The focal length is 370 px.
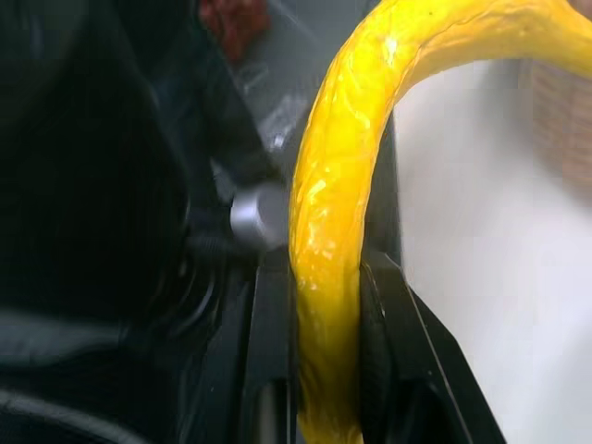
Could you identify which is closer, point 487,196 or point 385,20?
point 385,20

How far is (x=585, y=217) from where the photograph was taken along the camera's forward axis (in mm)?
215

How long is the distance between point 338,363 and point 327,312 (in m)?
0.010

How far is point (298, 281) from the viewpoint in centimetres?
7.2

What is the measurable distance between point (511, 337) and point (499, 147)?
0.452ft

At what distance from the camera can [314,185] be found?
0.244ft

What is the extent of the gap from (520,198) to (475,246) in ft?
0.146

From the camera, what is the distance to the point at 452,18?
81 mm

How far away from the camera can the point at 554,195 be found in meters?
0.230

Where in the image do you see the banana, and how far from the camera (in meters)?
(333,251), 0.071 meters

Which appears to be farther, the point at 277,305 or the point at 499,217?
the point at 499,217

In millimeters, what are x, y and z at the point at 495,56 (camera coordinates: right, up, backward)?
(54, 44, -96)

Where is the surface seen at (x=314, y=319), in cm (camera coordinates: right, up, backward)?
(0.5, -1.9, -7.0)

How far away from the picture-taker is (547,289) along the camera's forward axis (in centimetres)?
20.6

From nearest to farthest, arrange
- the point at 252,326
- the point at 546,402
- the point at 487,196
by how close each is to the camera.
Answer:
the point at 252,326 < the point at 546,402 < the point at 487,196

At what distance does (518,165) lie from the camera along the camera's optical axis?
0.824 ft

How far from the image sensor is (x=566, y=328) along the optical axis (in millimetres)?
193

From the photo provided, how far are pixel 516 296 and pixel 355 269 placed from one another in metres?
0.185
